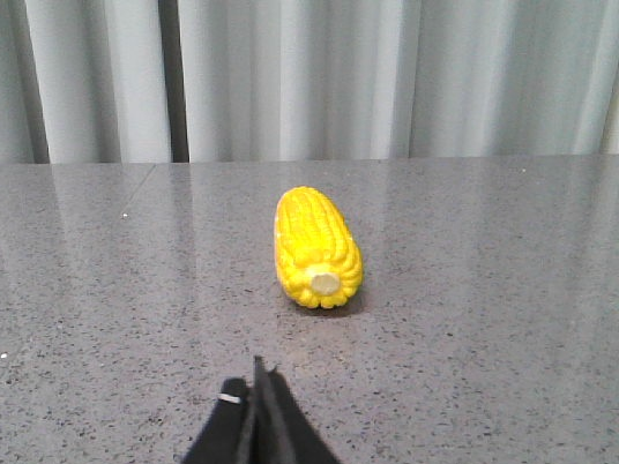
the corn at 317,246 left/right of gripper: right
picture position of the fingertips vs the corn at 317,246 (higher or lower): lower
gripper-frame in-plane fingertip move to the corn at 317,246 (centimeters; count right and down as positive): [4, 4]
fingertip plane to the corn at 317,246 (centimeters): 21
